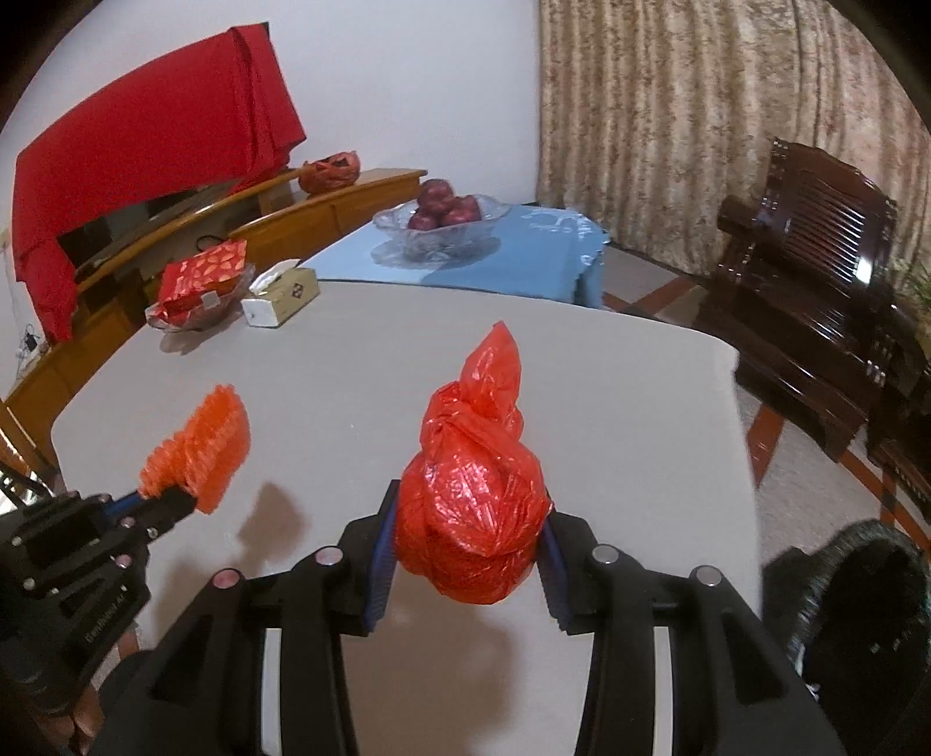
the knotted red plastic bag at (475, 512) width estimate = 4 centimetres
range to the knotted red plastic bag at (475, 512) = 9 centimetres
